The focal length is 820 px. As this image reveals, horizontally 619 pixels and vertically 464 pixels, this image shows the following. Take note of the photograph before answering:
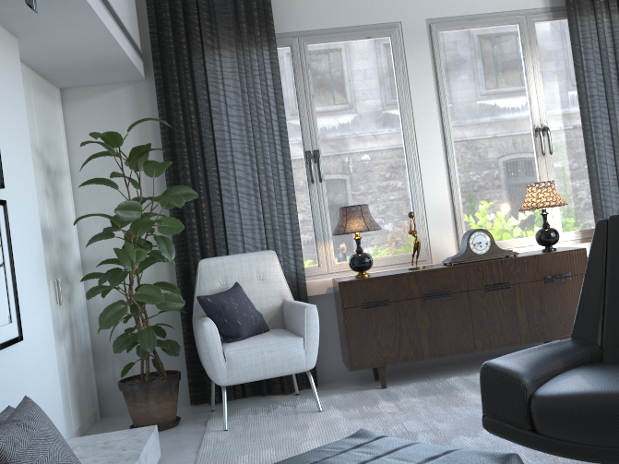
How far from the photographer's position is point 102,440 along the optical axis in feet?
11.4

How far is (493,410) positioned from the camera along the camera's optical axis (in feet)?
7.78

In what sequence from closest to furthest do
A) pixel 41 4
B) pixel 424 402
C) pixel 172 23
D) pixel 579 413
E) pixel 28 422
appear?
pixel 579 413
pixel 28 422
pixel 41 4
pixel 424 402
pixel 172 23

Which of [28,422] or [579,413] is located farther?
[28,422]

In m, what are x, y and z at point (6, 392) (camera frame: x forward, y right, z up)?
(2.93, -1.04, -0.55)

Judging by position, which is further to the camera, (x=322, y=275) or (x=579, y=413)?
(x=322, y=275)

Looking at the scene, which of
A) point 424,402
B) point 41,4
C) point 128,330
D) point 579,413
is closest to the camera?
point 579,413

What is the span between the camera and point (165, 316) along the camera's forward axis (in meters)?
4.81

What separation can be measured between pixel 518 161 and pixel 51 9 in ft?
9.48

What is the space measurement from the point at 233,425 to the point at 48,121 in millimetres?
1878

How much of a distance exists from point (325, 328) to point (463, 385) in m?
0.97

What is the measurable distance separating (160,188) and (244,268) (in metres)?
0.73

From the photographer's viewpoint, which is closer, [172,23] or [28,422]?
[28,422]

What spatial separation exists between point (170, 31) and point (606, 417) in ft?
11.1

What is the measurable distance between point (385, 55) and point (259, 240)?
1.36 meters

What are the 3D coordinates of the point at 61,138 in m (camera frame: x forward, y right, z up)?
(4.69, -1.39, 0.52)

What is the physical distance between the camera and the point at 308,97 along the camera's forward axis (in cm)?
485

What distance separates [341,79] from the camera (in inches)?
193

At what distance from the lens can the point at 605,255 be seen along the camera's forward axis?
2772mm

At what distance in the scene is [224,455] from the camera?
11.6 ft

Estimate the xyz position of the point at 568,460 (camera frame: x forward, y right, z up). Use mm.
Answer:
(2769, 889, -785)

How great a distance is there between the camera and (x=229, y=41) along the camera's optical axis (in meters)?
4.69

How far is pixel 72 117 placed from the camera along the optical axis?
478cm
